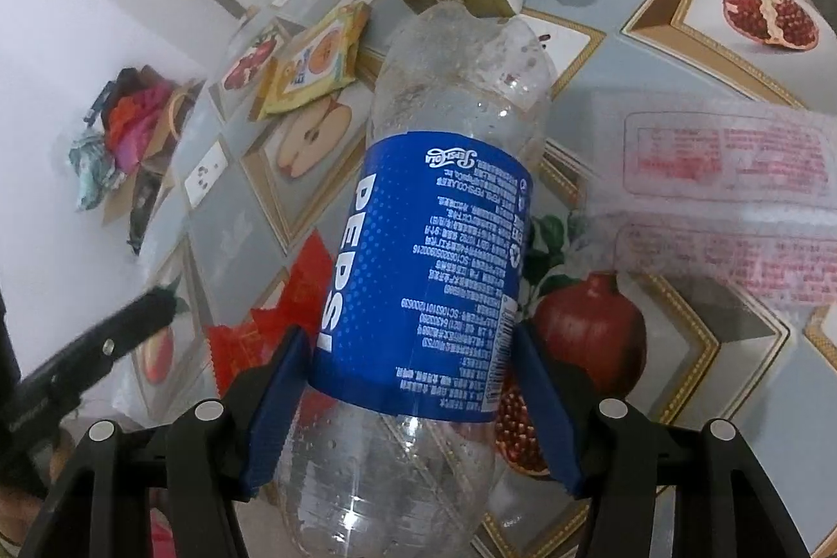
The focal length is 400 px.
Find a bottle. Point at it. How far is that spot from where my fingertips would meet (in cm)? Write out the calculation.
Where the fingertips would meet: at (417, 350), depth ≈ 12.9 cm
Bottle: at (387, 463), depth ≈ 9.5 cm
Ahead = object depth - fingertip depth = 9.5 - 12.9 = -3.4 cm
Right of the fingertips ≈ -0.8 cm
Down from the fingertips ≈ 2.3 cm
Distance = sqrt(ahead^2 + right^2 + down^2) = sqrt((-3.4)^2 + (-0.8)^2 + 2.3^2) = 4.2 cm
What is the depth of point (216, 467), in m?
0.060
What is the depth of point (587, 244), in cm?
13.3
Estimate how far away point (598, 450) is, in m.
0.067
